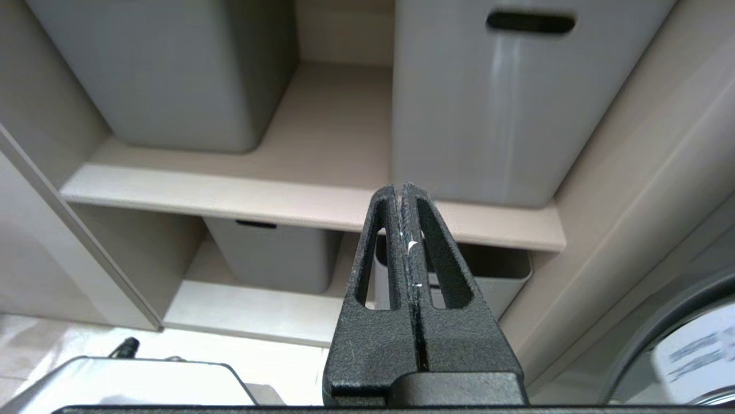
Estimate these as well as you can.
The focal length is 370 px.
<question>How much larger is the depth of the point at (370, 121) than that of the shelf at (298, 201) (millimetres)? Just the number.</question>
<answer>117</answer>
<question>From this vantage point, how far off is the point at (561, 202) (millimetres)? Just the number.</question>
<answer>489</answer>
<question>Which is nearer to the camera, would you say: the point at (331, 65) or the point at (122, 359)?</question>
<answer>point at (122, 359)</answer>
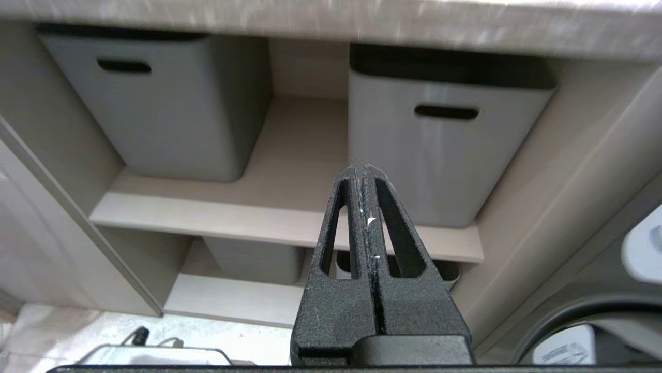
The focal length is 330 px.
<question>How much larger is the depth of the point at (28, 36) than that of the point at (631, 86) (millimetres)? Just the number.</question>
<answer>168</answer>
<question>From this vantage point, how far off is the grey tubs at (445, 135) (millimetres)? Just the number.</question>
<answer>424</answer>
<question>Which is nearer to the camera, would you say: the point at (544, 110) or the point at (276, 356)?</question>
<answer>point at (544, 110)</answer>
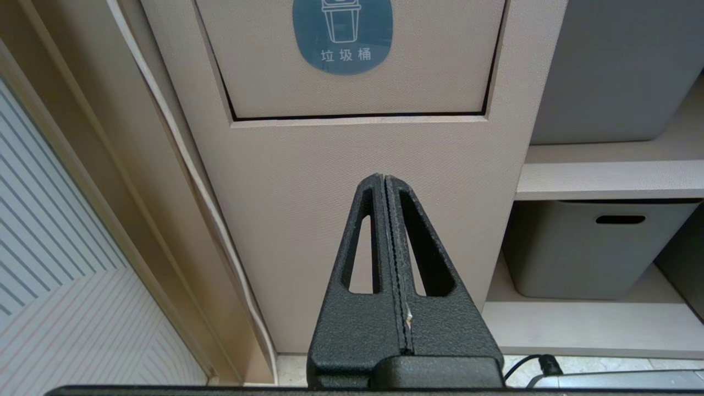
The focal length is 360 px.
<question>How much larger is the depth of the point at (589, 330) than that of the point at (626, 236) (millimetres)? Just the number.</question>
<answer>108</answer>
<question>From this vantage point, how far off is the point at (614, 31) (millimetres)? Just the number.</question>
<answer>400</answer>
